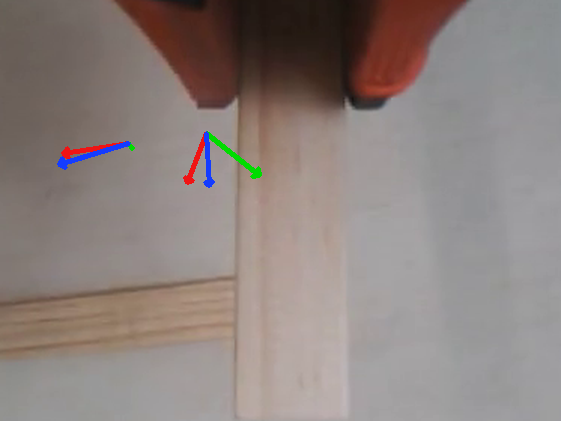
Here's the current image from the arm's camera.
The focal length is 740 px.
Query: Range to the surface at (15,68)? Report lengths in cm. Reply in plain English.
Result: The camera is 22.6 centimeters from the surface at (15,68).
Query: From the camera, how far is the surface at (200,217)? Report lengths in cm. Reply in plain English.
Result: Looks like 22.1 centimeters.
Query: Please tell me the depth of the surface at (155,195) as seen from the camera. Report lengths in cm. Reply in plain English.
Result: About 22.2 centimeters from the camera.
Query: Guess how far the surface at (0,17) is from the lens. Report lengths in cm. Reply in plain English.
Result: Approximately 22.5 centimeters.
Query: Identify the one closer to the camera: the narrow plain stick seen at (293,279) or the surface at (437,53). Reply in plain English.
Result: The narrow plain stick seen at (293,279) is closest.
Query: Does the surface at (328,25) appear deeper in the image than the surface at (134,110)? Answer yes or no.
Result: No.
